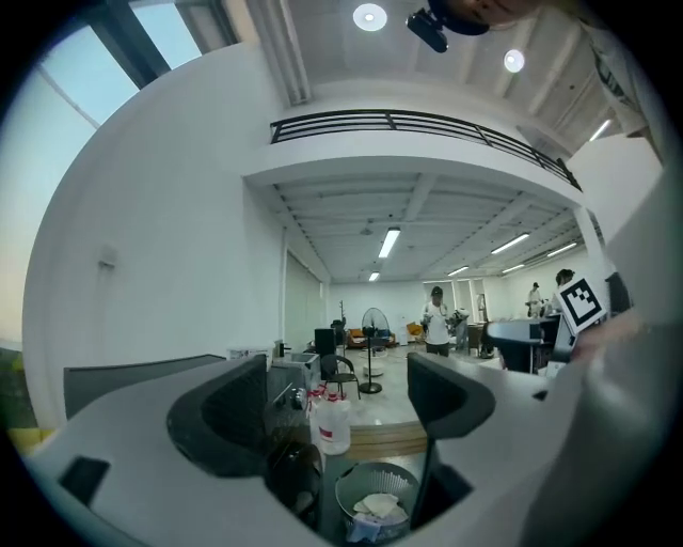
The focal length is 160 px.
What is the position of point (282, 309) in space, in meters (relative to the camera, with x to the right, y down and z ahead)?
(-0.800, 0.460, 2.167)

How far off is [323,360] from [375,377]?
1.327m

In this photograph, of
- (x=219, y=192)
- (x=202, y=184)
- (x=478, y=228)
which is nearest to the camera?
(x=202, y=184)

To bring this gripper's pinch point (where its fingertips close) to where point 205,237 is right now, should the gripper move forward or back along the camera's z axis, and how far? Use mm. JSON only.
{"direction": "forward", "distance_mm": 872}

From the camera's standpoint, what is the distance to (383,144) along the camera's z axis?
4.185 ft

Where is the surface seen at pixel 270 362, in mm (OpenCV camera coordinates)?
(-229, 287, 477)

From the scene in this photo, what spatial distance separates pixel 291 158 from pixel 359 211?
52.84 inches

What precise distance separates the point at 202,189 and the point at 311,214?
174.3cm

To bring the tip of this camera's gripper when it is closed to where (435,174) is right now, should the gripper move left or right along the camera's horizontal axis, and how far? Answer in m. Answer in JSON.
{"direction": "right", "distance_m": 1.041}

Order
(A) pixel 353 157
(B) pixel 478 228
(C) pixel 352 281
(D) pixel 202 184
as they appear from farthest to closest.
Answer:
(C) pixel 352 281 → (B) pixel 478 228 → (A) pixel 353 157 → (D) pixel 202 184

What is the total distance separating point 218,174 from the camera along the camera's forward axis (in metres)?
1.040

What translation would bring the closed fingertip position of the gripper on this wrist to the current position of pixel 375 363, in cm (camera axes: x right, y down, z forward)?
(79.4, 191.4, 322.7)

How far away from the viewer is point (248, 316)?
4.798ft

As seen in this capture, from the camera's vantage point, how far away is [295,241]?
298.3 centimetres

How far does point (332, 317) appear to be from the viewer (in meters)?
4.844

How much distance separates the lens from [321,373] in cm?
215.9

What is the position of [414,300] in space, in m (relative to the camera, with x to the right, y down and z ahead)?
(2.272, 0.736, 4.604)

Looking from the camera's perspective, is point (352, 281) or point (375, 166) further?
point (352, 281)

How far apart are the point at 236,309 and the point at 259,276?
537 millimetres

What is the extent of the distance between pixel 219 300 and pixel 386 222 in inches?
101.86

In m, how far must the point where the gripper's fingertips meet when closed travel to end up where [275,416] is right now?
0.333

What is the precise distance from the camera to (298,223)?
2745 millimetres

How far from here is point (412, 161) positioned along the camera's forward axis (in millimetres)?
1273

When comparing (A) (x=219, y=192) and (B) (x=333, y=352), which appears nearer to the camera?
(A) (x=219, y=192)

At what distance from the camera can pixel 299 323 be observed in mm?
3319

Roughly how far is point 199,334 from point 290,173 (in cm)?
162.2

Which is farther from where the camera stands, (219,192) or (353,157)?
(353,157)
